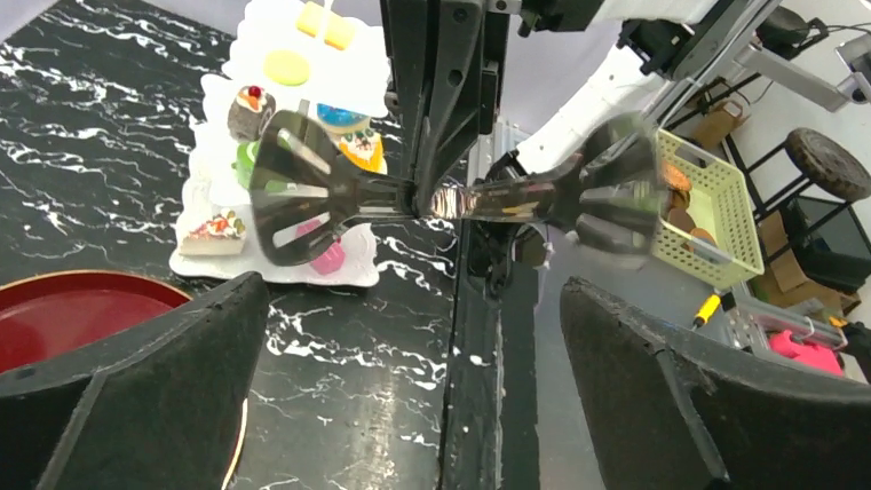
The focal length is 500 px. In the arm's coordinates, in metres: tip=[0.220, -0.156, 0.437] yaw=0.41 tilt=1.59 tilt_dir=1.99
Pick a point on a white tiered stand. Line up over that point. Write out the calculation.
White tiered stand: pixel (345, 84)
Going straight down, the gripper lands: below the image
Error right in the image ≈ -0.014 m
Error up in the image ≈ 0.319 m
Image right, in the arm's axes = (cos(yaw), sin(yaw)) = (cos(0.41), sin(0.41)) = (0.917, 0.399)
Image up, in the arm's axes = (-sin(yaw), cos(yaw)) = (-0.399, 0.917)
Move = error right × image right + error up × image up = -0.014 × (0.917, 0.399) + 0.319 × (-0.399, 0.917) = (-0.140, 0.287) m
Goal = tip + move = (0.220, -0.156) + (-0.140, 0.287) = (0.080, 0.131) m
Length of the move = √((-0.140)² + 0.287²) = 0.319 m
Lined up already (within 0.02 m)? 0.319 ≥ 0.02, so no
